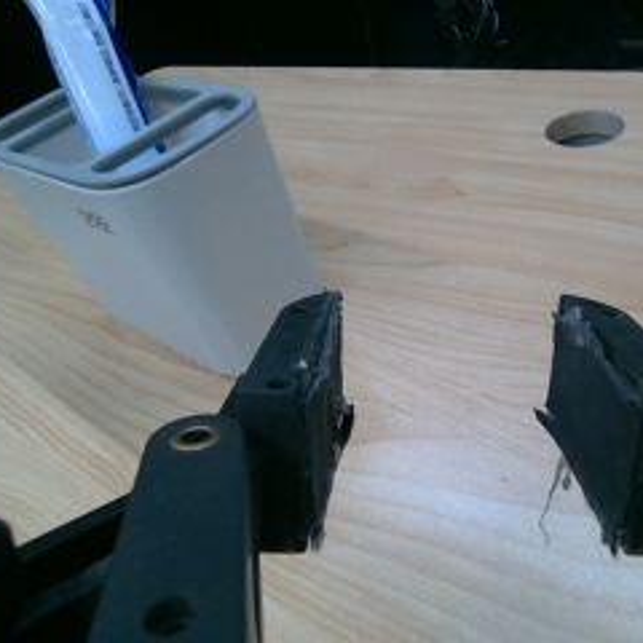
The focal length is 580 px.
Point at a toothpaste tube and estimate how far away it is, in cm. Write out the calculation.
Location: (84, 46)
Edge pixels: (61, 78), (123, 53)
Apparent size = sqrt((123 - 61)^2 + (78 - 53)^2) = 67 px
True size ≈ 2.7 cm
Distance = focal length * true size / apparent size = 580 * 2.7 / 67 = 23.4 cm
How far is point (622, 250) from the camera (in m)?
0.29
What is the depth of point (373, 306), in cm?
29.8
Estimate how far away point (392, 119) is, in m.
0.45
